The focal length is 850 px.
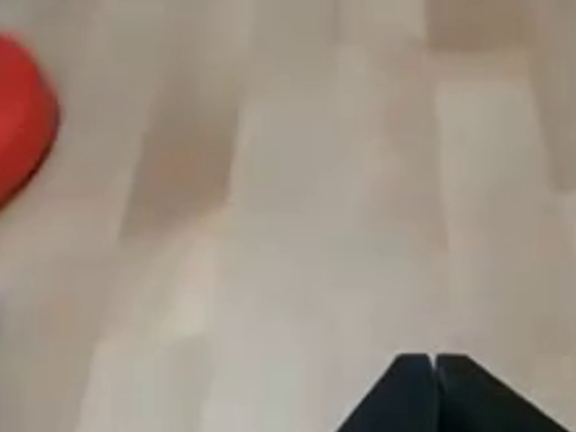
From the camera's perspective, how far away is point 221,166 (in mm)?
397

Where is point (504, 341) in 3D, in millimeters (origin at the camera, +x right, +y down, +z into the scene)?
(79, 46, 306)

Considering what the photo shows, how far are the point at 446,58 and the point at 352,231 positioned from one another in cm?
11.8

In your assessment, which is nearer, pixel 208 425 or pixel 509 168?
pixel 208 425

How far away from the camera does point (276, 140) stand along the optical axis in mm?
403

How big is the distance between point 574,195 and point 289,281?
12.4 cm

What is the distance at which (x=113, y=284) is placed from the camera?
35.9 centimetres

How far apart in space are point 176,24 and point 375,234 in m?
0.199

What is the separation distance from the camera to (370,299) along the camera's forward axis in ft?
1.081

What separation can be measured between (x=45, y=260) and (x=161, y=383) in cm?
9.0

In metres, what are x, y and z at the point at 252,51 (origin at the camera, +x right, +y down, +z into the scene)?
(-0.018, -0.087, 0.453)

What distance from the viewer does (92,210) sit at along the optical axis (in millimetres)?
391

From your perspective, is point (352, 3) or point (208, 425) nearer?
point (208, 425)

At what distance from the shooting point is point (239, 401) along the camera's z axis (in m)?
0.309

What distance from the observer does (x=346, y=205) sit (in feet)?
1.200

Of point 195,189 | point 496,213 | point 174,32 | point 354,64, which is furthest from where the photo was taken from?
point 174,32

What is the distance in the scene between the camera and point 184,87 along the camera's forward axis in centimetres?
44.2

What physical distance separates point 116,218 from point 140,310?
5.6cm

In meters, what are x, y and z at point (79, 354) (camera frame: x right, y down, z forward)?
(-0.082, 0.055, 0.337)

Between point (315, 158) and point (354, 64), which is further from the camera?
point (354, 64)

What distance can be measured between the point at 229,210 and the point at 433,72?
0.411 feet

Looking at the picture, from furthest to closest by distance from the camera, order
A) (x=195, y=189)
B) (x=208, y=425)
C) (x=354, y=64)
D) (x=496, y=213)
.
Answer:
(x=354, y=64), (x=195, y=189), (x=496, y=213), (x=208, y=425)

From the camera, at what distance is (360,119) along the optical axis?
401 mm
